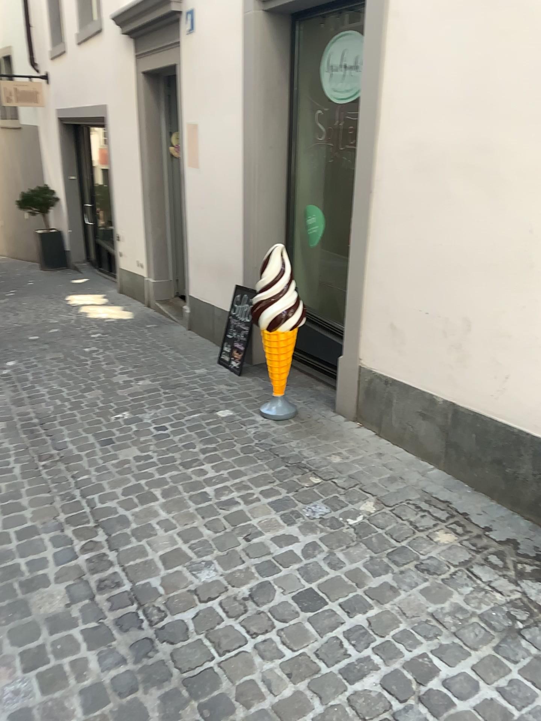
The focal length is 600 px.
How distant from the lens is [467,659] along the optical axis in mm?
1681

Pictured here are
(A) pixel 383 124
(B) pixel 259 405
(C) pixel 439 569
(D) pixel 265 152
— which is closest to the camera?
(C) pixel 439 569

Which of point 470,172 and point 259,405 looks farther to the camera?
point 259,405

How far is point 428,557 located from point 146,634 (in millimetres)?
978

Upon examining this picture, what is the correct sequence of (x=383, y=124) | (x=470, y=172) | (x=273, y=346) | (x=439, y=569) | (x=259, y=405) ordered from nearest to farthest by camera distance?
(x=439, y=569) → (x=470, y=172) → (x=383, y=124) → (x=273, y=346) → (x=259, y=405)

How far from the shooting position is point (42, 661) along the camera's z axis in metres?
1.72

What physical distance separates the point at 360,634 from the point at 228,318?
9.26 feet

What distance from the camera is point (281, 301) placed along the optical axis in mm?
3141

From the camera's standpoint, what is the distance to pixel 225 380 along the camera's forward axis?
4.02 m

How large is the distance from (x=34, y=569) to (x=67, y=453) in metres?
0.95

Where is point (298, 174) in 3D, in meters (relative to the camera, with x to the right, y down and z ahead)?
(0.19, -1.26, 4.12)

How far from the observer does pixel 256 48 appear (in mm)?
3709

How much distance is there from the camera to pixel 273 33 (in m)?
3.70

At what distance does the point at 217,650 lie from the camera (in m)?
1.75

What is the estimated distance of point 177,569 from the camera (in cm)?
210

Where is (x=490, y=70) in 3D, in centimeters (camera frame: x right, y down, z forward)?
(78, -103, 214)

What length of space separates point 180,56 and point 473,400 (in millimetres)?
3873

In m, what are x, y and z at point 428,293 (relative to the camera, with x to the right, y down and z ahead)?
(0.68, -0.28, 2.60)

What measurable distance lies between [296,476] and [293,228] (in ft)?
6.89

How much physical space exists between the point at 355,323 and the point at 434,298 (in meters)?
0.62

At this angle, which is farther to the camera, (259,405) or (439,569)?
(259,405)

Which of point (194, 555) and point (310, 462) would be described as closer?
point (194, 555)

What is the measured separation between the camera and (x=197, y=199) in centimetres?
497
